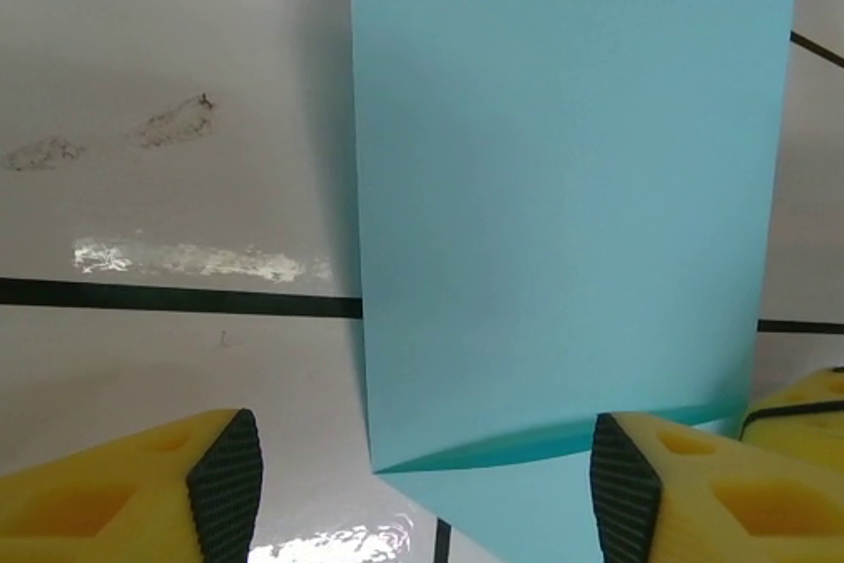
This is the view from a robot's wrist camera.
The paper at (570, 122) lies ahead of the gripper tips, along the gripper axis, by 2.2 inches.
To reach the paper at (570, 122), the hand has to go right.
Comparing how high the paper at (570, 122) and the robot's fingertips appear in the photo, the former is higher.
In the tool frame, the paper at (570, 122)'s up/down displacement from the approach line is 1.1 inches up.
